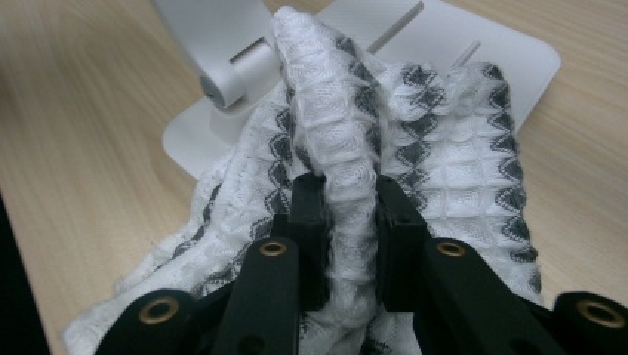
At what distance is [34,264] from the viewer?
13.0cm

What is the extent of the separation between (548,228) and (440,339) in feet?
0.307

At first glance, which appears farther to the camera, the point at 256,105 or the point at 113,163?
the point at 113,163

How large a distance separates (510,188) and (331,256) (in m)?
0.061

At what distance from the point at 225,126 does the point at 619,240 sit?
6.17 inches

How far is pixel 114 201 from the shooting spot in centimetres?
14.4

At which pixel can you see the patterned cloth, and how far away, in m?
(413, 126), 0.107 m

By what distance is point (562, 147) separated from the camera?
145mm

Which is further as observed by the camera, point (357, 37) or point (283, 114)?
point (357, 37)

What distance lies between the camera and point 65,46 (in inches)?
8.37

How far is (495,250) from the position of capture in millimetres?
91

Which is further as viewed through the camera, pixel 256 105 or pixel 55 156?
pixel 55 156

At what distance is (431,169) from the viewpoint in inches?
4.12

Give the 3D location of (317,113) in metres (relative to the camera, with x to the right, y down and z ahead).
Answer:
(0.001, -0.015, 0.078)

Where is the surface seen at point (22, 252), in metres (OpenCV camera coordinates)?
(-0.121, 0.031, 0.134)

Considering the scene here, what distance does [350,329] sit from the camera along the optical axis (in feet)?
0.256

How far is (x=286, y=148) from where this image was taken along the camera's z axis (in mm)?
98

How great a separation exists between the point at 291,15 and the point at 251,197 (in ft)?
0.167
